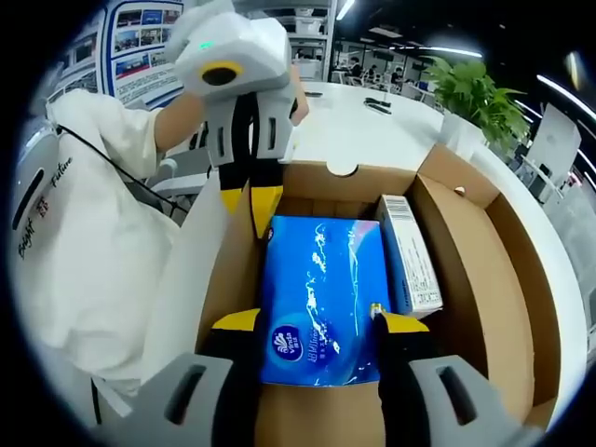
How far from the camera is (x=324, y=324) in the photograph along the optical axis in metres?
0.103

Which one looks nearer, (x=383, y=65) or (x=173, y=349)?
(x=173, y=349)

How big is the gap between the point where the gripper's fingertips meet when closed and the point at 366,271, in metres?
0.035

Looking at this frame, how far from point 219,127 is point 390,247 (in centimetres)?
17.4

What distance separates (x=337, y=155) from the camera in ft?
1.173

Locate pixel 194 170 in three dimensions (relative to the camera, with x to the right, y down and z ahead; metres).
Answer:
(-0.586, -0.276, 0.798)

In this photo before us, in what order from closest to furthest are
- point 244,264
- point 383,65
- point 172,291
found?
point 244,264 < point 172,291 < point 383,65

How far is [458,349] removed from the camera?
0.083 meters

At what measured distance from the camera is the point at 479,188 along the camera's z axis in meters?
0.178

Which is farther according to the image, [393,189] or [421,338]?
[393,189]

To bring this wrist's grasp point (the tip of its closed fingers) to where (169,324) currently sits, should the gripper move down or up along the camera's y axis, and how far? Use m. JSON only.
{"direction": "down", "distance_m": 0.043}

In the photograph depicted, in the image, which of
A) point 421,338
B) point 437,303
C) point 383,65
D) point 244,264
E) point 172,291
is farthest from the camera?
point 383,65

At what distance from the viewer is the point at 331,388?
119mm

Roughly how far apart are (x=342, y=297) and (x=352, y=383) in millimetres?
55

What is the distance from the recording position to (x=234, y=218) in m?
0.122

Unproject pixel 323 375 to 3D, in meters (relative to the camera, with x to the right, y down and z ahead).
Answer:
(0.005, 0.080, 0.084)

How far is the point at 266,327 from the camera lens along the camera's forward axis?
3.90 inches

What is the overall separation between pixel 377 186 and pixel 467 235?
96mm

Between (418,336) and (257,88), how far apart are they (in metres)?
0.188

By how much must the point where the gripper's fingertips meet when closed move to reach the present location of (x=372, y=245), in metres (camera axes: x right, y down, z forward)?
(0.034, -0.042, 0.018)

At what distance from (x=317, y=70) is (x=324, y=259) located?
2277 millimetres

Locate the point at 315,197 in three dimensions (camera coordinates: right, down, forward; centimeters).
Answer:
(0.1, -2.9, 19.1)

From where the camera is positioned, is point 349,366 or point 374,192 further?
point 374,192

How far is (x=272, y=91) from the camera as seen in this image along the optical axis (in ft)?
0.408

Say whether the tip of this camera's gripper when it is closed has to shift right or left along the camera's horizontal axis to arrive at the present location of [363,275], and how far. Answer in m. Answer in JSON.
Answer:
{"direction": "right", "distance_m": 0.022}

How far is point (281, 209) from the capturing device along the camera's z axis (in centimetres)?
20.3

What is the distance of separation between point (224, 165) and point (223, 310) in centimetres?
11.0
